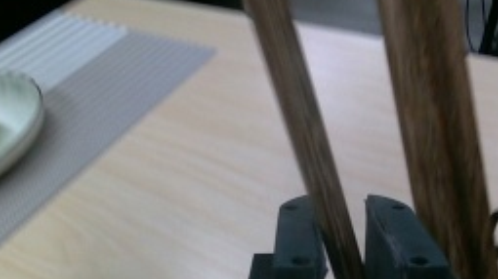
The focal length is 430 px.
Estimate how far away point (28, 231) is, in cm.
34.5
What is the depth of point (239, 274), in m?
0.296
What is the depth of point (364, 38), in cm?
46.6
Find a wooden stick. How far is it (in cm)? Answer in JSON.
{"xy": [420, 14], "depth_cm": 12.0}
